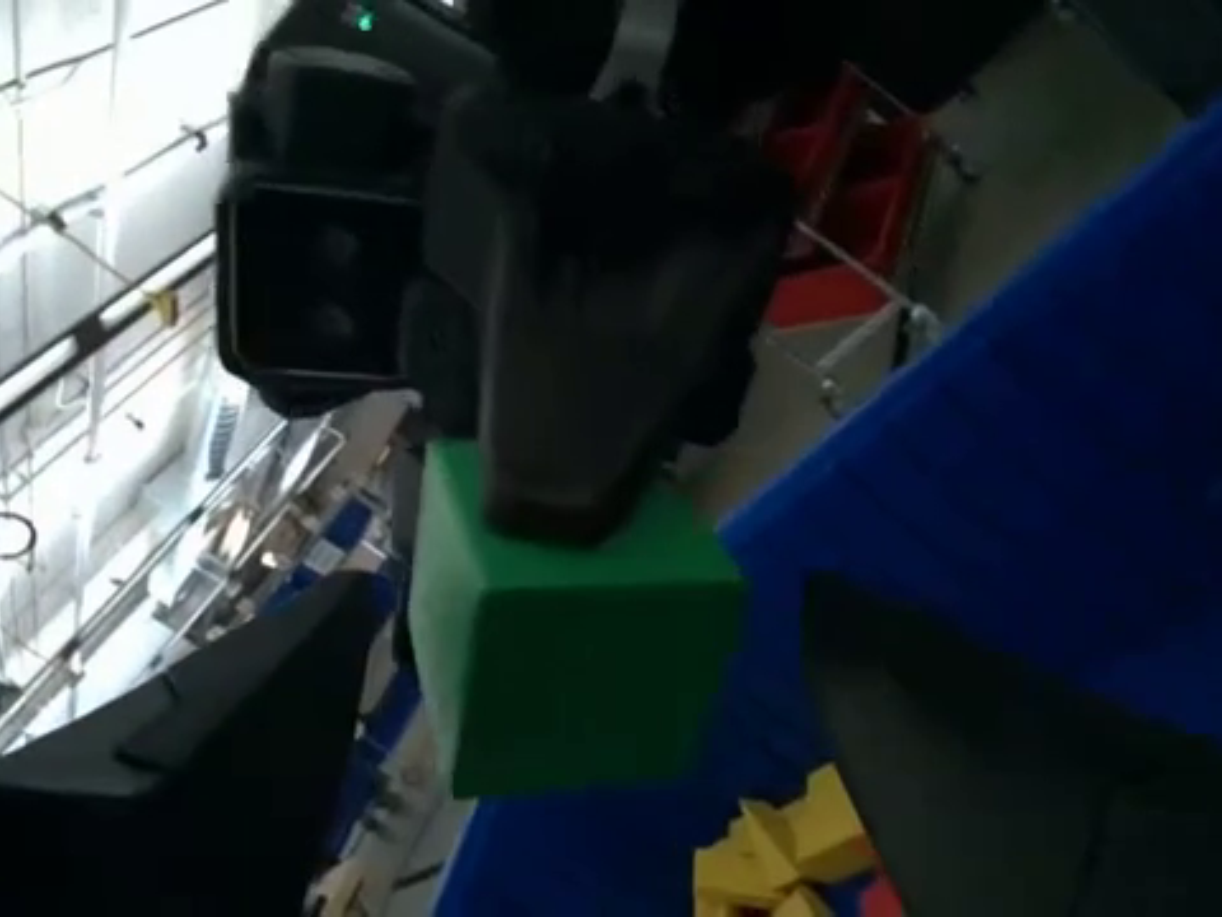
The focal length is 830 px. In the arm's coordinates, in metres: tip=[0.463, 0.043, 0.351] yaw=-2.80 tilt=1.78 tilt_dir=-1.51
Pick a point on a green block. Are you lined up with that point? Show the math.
Green block: pixel (574, 640)
Spot straight below the gripper: (596, 609)
Gap right in the image: about -0.003 m
Gap up in the image: about -0.015 m
Image right, in the arm's axes = (cos(yaw), sin(yaw)) = (cos(-2.80), sin(-2.80)) = (-0.942, -0.335)
Image up, in the arm's axes = (-sin(yaw), cos(yaw)) = (0.335, -0.942)
Move = gap right * image right + gap up * image up = -0.003 * (-0.942, -0.335) + (-0.015) * (0.335, -0.942) = (-0.002, 0.015) m
Target = tip + move = (0.463, 0.043) + (-0.002, 0.015) = (0.461, 0.058) m
Length of the move = sqrt((-0.002)^2 + 0.015^2) = 0.015 m
Lined up (within 0.02 m)? 0.015 < 0.02, so yes
